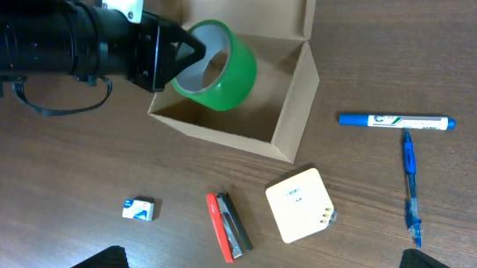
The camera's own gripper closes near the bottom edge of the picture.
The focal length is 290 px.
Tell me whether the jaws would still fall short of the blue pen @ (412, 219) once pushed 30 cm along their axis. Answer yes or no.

No

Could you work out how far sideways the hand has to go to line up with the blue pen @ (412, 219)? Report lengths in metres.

0.177 m right

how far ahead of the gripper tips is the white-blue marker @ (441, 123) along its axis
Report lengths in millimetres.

264 mm

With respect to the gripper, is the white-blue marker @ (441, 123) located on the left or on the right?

Right

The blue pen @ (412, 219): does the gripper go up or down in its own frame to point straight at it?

Down

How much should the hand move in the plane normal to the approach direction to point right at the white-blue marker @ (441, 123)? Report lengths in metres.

0.216 m right / 0.035 m down

